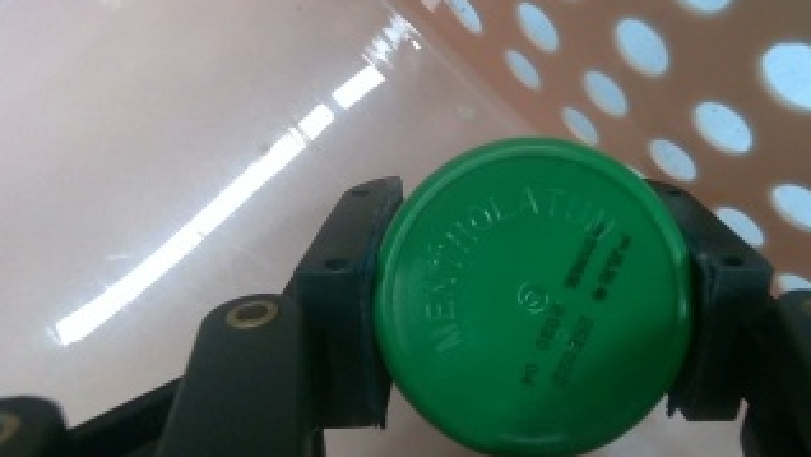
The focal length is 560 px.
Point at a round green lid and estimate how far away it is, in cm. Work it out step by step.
Pixel: (534, 287)
Edges: (376, 298), (689, 298)
Size in pixels = 689 − 376 = 313 px
Physical size ≈ 4.3 cm
Distance from the camera = focal length × physical size / size in pixels = 560 × 4.3 / 313 = 7.7 cm
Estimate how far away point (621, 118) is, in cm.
9.1
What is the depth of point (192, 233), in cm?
11.9
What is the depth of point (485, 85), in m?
0.121
